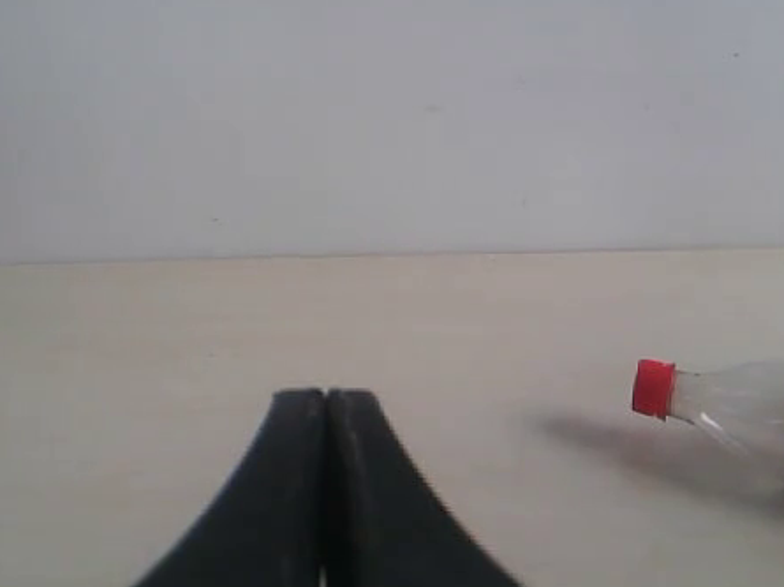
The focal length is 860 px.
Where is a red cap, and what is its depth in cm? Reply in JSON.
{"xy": [654, 379], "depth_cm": 47.5}
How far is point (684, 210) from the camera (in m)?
0.73
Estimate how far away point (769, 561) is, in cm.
40.7
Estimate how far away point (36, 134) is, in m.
0.65
